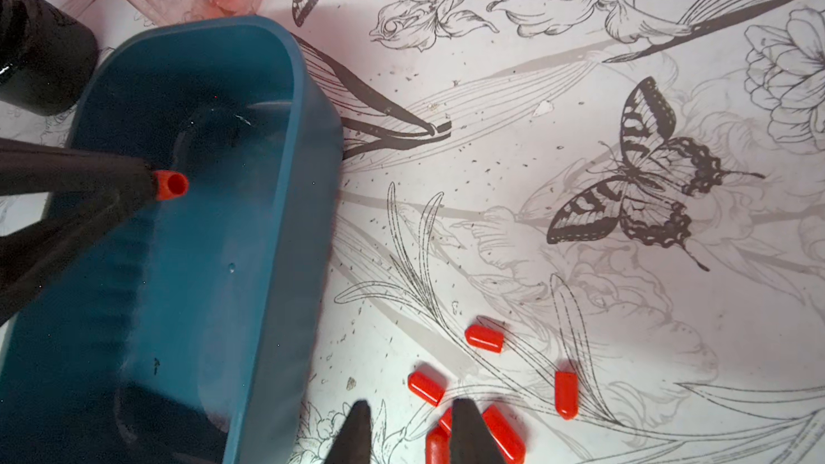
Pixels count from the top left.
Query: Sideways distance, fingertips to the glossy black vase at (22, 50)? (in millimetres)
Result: 313 millimetres to the left
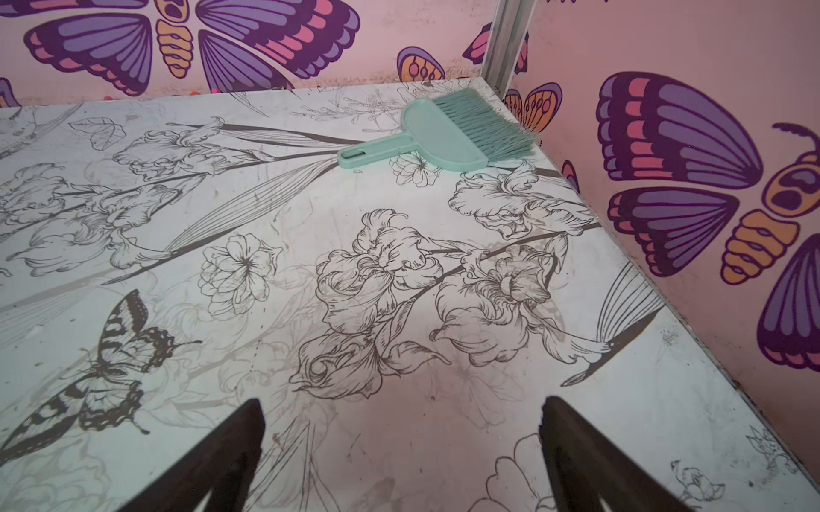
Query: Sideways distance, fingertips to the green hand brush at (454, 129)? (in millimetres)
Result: 53 millimetres to the right
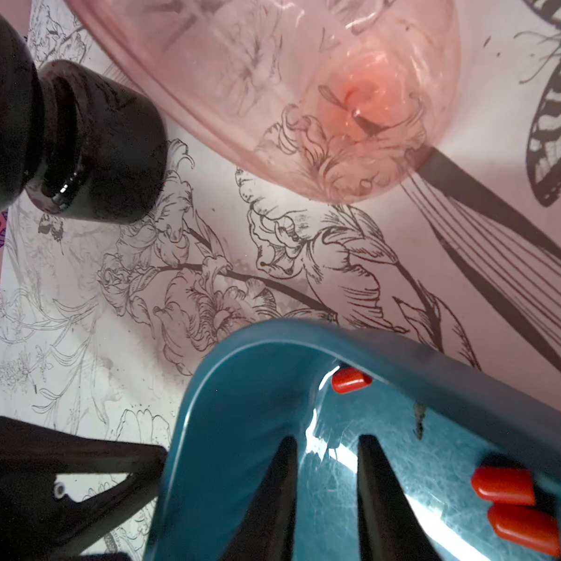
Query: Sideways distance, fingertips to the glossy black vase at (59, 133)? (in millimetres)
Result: 150 millimetres to the left
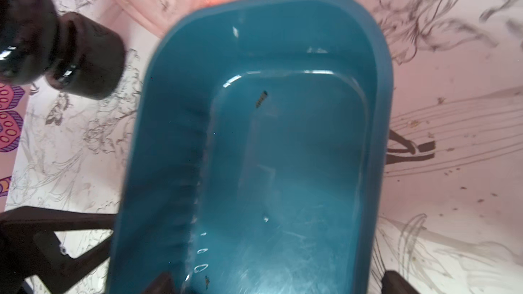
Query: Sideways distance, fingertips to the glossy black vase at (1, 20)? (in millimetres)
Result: 257 millimetres to the left
